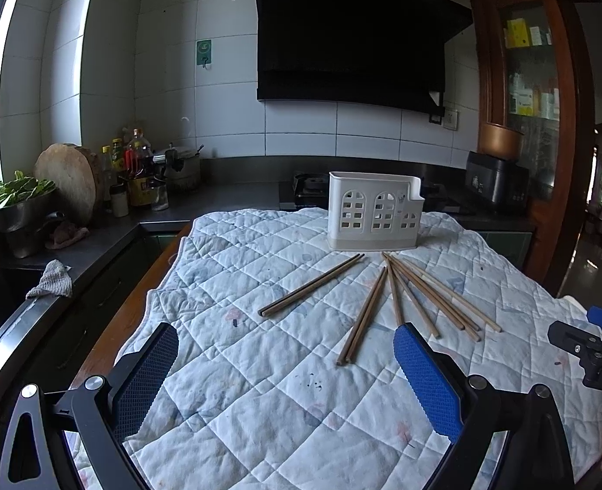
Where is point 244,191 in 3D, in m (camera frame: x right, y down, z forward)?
(-0.220, -0.212, 1.035)

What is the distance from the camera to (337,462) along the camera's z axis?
16.5 cm

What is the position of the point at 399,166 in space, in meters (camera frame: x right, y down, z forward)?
(0.494, -0.390, 1.237)

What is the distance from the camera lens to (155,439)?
0.538 feet

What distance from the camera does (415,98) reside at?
1.062 m

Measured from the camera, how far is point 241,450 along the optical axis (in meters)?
0.172

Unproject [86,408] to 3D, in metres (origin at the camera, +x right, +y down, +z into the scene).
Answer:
(-0.058, 0.045, 0.045)

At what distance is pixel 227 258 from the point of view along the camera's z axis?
484 millimetres

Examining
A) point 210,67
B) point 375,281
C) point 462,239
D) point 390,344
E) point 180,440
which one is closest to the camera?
point 180,440

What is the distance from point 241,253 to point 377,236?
267 millimetres

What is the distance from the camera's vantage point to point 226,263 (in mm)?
470

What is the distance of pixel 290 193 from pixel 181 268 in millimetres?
620

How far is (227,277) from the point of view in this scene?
42.4 centimetres

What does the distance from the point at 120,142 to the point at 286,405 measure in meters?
1.043

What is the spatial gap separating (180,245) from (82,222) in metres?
0.471

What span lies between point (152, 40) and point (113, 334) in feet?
4.429

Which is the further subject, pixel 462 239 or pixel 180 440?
pixel 462 239

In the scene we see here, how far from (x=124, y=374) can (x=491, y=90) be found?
67.55 inches

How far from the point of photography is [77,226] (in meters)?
0.642

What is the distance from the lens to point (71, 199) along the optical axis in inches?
23.92

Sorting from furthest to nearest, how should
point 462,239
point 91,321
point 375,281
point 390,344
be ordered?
point 462,239
point 91,321
point 375,281
point 390,344

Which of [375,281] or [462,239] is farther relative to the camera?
[462,239]

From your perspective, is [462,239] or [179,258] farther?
[462,239]
